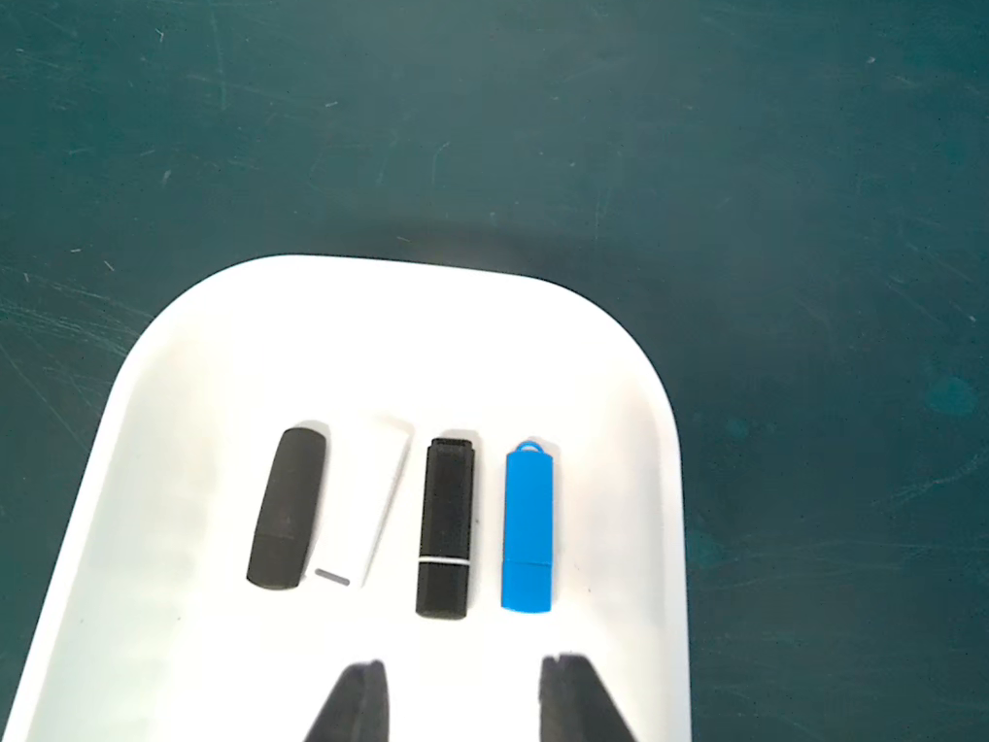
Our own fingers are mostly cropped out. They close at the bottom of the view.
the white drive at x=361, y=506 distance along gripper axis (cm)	12.9
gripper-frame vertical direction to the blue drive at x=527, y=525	down
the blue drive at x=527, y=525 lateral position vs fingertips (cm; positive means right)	2.7
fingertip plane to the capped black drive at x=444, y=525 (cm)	12.1
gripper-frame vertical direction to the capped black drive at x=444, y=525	down
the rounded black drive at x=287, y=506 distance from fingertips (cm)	15.3
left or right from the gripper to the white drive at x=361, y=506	left
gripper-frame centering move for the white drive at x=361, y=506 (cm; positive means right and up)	(-3.3, -7.1)
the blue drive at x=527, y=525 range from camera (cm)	23.8
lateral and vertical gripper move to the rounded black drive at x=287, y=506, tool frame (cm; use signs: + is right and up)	(-6.0, -6.7)
